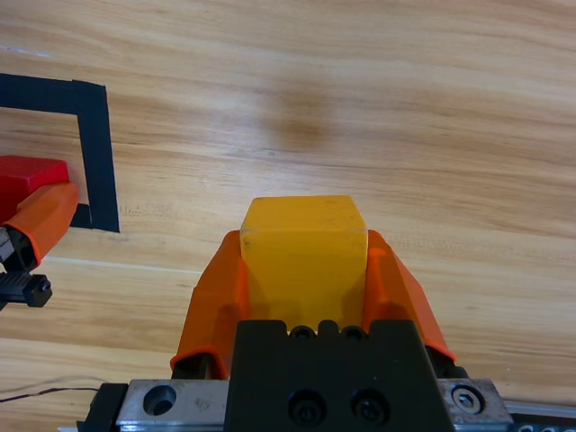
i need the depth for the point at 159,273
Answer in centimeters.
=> ~27.4 cm
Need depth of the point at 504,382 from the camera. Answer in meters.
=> ~0.331 m
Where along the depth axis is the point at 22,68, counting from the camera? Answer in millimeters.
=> ~208 mm
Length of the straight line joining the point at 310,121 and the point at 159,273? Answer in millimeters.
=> ~162 mm
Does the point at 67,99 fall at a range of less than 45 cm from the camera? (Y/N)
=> Y
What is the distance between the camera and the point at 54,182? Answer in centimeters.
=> ~22.1 cm
